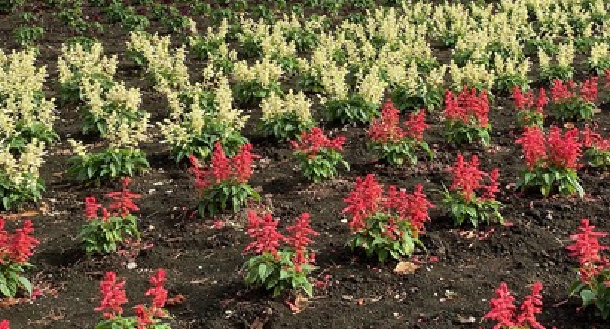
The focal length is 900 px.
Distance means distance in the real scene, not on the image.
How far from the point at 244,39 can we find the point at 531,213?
6108 millimetres

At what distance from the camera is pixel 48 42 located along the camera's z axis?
12.3 meters

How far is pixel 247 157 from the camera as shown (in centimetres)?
647

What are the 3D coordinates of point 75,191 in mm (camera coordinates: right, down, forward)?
(-1733, 191, 7015)

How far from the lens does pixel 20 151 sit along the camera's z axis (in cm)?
764

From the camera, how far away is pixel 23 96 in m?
8.49

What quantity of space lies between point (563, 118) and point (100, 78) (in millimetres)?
4725

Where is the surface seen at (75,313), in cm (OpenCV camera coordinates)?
(-127, 82, 521)

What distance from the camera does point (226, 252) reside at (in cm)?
592

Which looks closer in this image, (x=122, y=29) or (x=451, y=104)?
(x=451, y=104)

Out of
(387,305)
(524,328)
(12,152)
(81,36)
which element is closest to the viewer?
(524,328)

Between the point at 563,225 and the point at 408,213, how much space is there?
1258mm

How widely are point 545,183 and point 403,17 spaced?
6.95 meters

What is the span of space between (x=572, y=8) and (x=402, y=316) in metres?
10.5

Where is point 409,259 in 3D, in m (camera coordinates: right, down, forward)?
(0.67, 0.60, 5.71)

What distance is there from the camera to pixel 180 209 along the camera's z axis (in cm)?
661

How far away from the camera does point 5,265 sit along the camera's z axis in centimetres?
536

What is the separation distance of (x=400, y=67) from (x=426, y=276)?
13.1 ft

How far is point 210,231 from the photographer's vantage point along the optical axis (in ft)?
20.4

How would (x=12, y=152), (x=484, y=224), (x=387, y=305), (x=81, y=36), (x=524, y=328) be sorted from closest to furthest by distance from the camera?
(x=524, y=328)
(x=387, y=305)
(x=484, y=224)
(x=12, y=152)
(x=81, y=36)

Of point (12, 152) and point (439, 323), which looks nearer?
point (439, 323)

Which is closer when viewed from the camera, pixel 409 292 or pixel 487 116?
pixel 409 292

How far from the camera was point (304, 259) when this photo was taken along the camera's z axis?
529 centimetres
